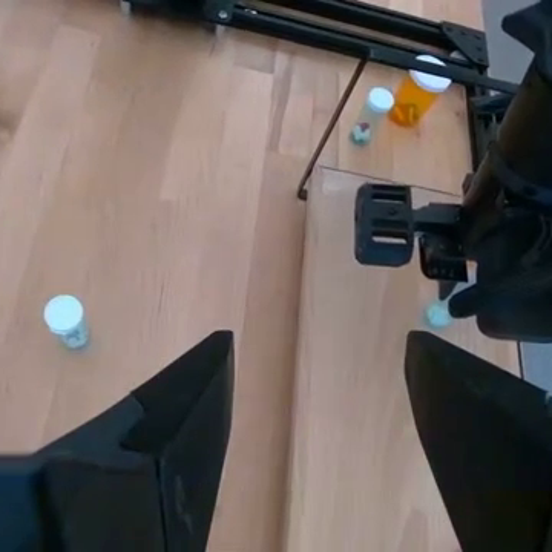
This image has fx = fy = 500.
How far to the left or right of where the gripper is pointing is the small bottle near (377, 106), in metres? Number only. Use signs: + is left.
-0.098
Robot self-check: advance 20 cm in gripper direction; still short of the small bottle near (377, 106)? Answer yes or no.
Yes.
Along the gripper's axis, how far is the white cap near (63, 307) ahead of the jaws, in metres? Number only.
0.222
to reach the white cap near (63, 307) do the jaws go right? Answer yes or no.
No.
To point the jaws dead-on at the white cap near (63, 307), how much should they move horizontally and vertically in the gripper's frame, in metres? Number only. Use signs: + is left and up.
0.157, -0.092
